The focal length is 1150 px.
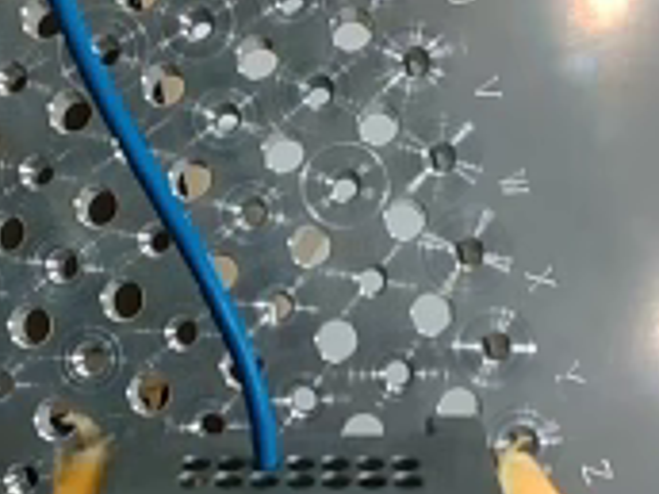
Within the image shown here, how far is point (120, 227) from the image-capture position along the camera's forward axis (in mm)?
234

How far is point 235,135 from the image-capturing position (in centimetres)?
23.6

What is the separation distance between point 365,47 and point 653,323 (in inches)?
3.14

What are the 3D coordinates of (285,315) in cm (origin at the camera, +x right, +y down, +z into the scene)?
(-0.9, 1.4, 23.3)

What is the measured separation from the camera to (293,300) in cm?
23.3

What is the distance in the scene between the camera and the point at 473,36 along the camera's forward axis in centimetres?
23.7

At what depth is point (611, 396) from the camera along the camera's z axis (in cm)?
23.1

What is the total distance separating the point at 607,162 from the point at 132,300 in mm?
100

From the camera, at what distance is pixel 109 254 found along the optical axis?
0.234 m

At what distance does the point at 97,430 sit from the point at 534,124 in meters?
0.108

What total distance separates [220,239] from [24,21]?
0.198 feet

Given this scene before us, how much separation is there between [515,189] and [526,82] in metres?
0.022

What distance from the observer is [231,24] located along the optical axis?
237 millimetres

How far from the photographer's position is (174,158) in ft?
0.774

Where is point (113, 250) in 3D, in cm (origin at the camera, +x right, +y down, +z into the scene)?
(-4.4, 0.1, 23.4)

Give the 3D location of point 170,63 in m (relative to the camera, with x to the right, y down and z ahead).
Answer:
(-0.032, -0.037, 0.237)

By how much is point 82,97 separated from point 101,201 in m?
0.022

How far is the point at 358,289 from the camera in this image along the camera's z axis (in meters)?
0.233
